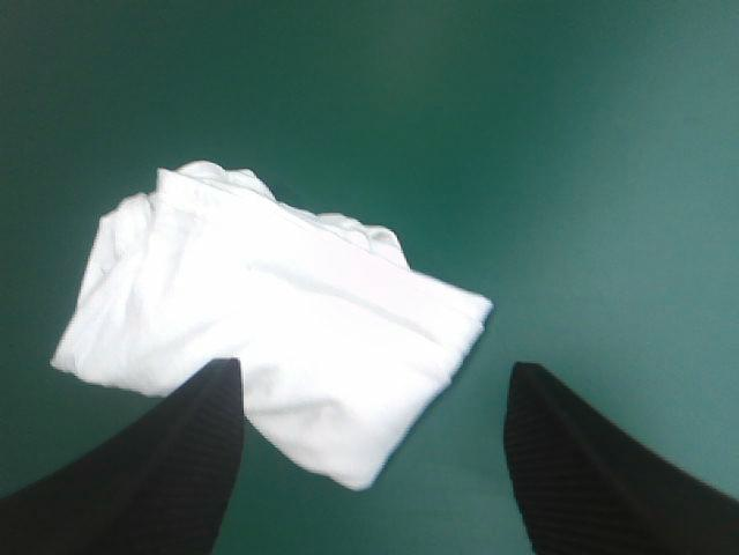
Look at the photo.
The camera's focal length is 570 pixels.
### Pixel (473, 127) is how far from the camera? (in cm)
Roughly 34.9 centimetres.

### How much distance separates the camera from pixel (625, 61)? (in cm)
Roughly 32.8 centimetres.

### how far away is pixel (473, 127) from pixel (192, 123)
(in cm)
Roughly 20.7 centimetres.

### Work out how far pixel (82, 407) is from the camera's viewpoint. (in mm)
Roughly 398 millimetres.

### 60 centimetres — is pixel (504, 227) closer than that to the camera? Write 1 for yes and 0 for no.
1

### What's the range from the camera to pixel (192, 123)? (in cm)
Roughly 41.9 centimetres.

